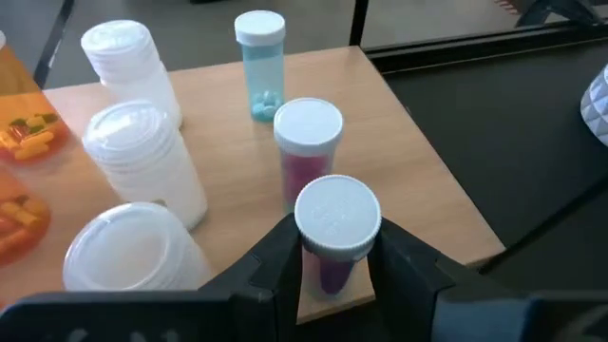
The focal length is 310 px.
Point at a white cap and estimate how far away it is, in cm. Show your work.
Pixel: (338, 217)
Edge pixels: (295, 218), (381, 218)
Span in the image = 381 - 295 = 86 px
Physical span ≈ 2.6 cm
Distance from the camera = focal length × physical span / span in the image = 310 × 2.6 / 86 = 9.4 cm
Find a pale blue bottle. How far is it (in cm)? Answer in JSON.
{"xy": [258, 24], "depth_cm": 16.1}
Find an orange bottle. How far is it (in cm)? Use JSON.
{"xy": [34, 132], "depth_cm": 17.1}
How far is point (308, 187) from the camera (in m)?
0.098
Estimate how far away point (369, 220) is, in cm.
9.1
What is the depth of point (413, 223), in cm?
16.1
